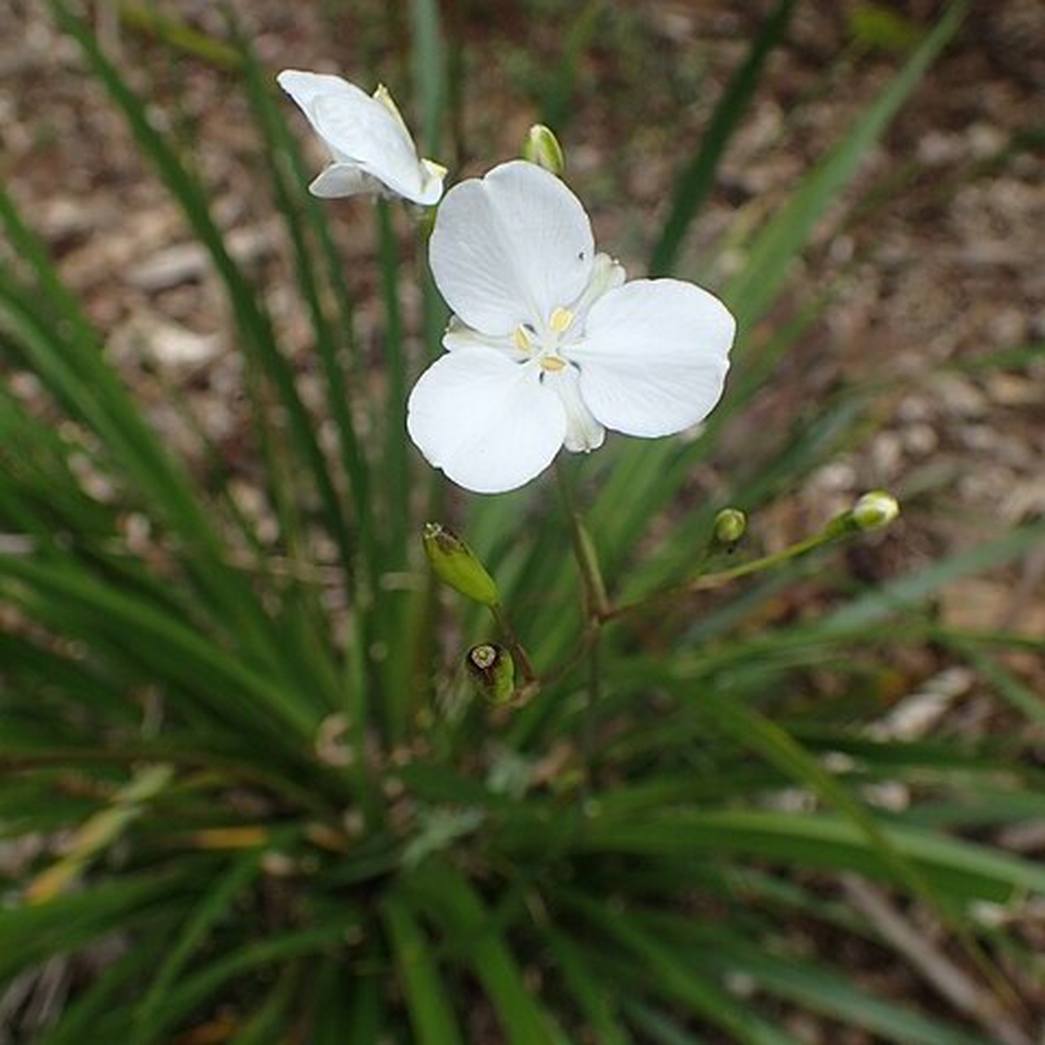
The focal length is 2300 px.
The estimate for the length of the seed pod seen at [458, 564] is 1.3 centimeters.
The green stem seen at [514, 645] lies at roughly 29.7 centimeters from the camera.
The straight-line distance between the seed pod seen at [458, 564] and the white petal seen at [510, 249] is 4.0 centimeters.
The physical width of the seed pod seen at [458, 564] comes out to 0.5 centimeters.
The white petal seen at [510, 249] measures 2.0 centimeters across.
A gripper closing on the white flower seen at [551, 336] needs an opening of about 3.8 centimeters.
